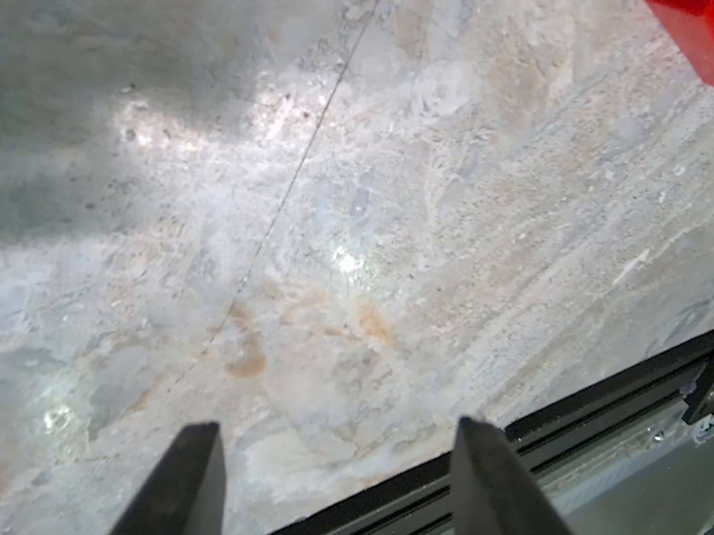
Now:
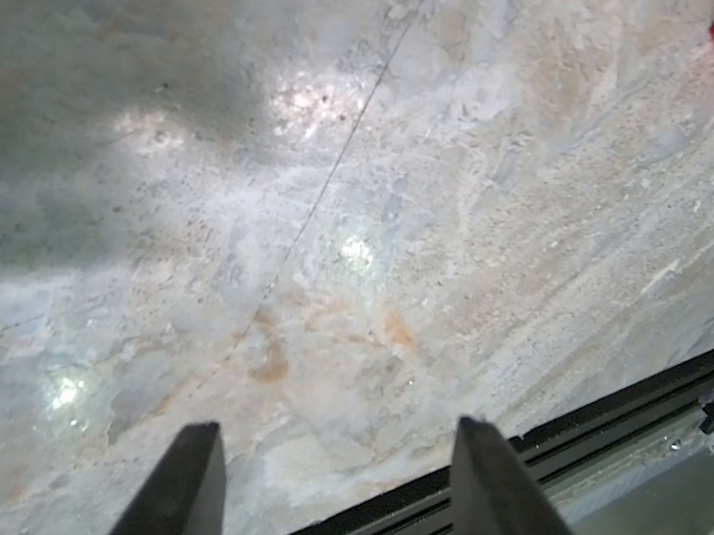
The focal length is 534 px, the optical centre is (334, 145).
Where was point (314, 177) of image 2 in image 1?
[281, 173]
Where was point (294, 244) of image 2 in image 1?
[265, 239]
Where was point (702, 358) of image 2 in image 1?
[680, 348]
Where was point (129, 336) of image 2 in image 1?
[106, 331]
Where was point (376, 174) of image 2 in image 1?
[342, 169]
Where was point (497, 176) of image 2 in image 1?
[461, 169]
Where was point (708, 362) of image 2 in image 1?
[686, 353]
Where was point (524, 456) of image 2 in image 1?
[515, 452]
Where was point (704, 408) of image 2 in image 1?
[685, 399]
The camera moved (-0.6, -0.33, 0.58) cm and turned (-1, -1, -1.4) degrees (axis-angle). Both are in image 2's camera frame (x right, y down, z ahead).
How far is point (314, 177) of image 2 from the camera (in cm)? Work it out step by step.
Match in image 1: (281, 173)
Lens distortion: small
Without the rotation = (281, 173) rotated by (1, 1, 1.4) degrees = (290, 162)
Disparity in x = 290 - 314 = -24 px
Pixels from centre = 290 - 334 = -44 px
Depth = (focal length * move right - pixels from centre * move ahead) / disparity = (534 * (-0.6) - (-44) * 0.58) / (-24) = (-320.4 - (-25.52)) / (-24) = -294.88 / (-24) = 12.3 cm
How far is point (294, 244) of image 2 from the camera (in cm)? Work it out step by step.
Match in image 1: (265, 239)
Lens distortion: small
Without the rotation = (265, 239) rotated by (1, 1, 1.4) degrees = (272, 228)
Disparity in x = 272 - 294 = -22 px
Pixels from centre = 272 - 334 = -62 px
Depth = (focal length * move right - pixels from centre * move ahead) / disparity = (534 * (-0.6) - (-62) * 0.58) / (-22) = (-320.4 - (-35.96)) / (-22) = -284.44 / (-22) = 12.9 cm
